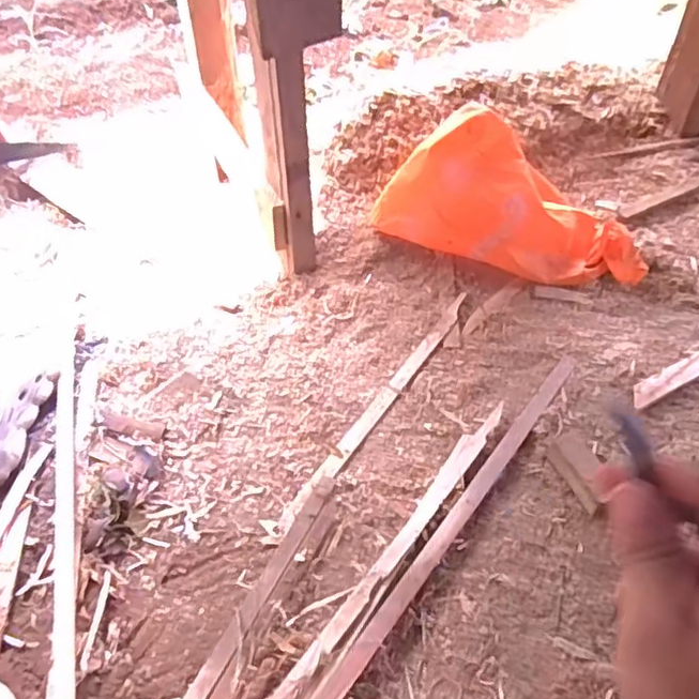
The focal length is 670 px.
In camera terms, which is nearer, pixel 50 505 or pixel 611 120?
pixel 50 505

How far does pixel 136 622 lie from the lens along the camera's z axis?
778mm

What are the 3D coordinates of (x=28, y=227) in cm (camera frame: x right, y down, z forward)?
(-93.0, -35.3, 191.5)

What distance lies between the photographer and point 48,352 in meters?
1.15

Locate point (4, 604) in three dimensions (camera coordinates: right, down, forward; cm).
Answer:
(-42.2, 31.2, 79.3)

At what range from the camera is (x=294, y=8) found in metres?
0.87

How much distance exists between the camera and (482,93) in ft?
4.45

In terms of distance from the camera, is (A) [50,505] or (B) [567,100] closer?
(A) [50,505]

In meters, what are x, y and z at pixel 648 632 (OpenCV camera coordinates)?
(0.099, 0.094, 0.226)

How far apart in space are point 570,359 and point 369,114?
0.59 metres

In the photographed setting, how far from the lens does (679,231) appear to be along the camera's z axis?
128.2 centimetres

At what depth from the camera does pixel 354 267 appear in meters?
1.19

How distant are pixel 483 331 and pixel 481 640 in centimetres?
49.5

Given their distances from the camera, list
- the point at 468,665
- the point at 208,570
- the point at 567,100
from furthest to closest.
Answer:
the point at 567,100, the point at 208,570, the point at 468,665

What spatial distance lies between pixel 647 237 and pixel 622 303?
0.574 feet

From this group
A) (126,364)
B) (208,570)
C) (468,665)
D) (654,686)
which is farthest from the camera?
(126,364)

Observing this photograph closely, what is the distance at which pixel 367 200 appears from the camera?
1.26m

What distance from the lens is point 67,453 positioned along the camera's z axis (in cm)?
94.6

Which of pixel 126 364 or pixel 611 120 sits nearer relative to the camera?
pixel 126 364

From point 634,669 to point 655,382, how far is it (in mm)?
863

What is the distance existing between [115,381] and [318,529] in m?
0.44

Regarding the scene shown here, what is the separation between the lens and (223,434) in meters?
0.98

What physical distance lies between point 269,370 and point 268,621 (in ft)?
1.36
